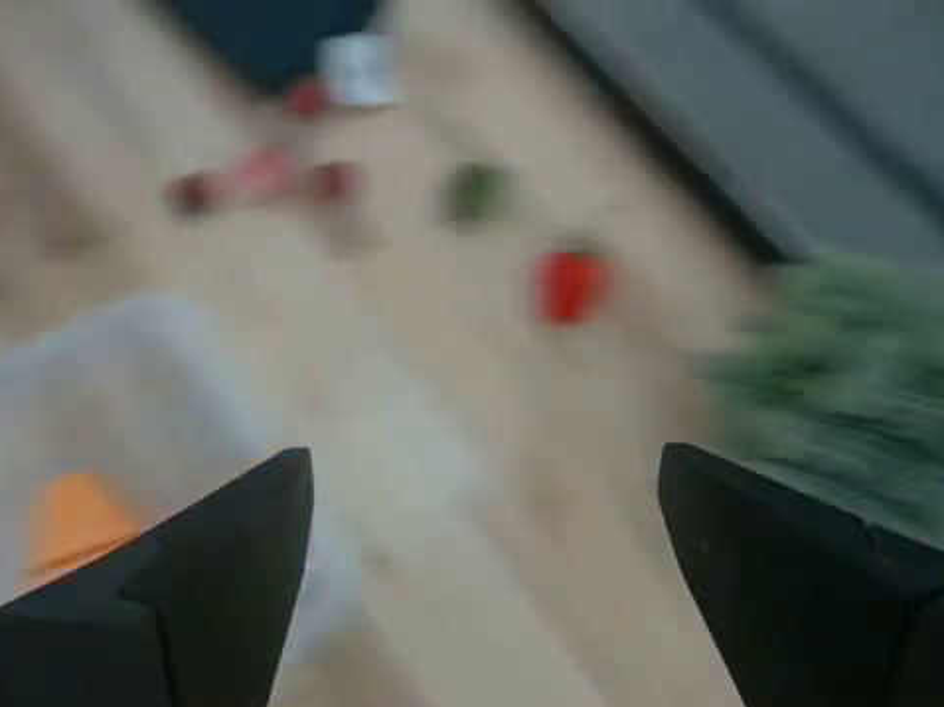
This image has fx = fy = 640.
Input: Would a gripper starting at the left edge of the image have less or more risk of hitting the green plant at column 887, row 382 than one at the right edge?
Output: less
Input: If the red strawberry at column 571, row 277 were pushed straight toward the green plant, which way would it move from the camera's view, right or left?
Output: right
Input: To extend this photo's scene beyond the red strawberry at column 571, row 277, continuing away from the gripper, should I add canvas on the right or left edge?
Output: right
